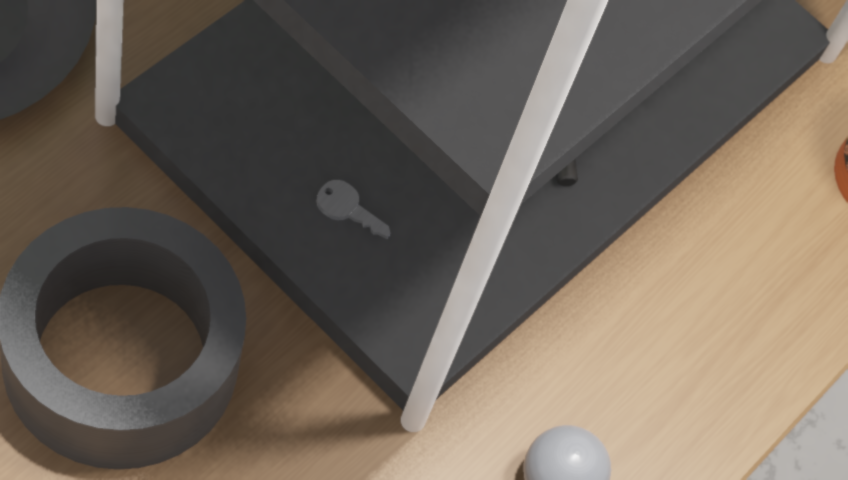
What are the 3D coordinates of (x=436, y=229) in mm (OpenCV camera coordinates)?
(6, -5, 905)

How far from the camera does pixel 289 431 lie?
864mm

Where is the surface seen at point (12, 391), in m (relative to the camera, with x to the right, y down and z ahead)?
(-0.181, 0.067, 0.828)

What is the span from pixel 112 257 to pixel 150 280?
2.6cm

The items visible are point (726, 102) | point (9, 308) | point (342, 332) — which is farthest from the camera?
point (726, 102)

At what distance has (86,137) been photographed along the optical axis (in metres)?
0.917

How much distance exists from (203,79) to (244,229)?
0.084 meters

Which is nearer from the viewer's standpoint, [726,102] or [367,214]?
[367,214]

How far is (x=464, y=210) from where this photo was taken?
2.994ft

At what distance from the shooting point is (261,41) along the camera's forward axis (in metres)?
0.938

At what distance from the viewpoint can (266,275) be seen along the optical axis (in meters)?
0.898

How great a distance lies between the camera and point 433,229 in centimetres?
90.5

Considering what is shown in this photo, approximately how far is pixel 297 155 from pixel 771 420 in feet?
0.858

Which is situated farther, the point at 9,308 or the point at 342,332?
the point at 342,332

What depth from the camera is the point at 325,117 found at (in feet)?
3.031

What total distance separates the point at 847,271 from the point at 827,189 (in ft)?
0.155

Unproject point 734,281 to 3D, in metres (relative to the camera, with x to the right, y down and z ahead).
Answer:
(0.154, 0.021, 0.938)

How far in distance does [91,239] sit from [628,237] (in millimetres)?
270

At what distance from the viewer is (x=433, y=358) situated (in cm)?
80.3

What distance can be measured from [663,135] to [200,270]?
0.255m

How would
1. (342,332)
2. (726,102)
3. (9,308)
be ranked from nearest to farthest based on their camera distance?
(9,308) < (342,332) < (726,102)

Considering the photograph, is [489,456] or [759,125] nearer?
[489,456]

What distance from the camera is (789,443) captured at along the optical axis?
6.136 ft
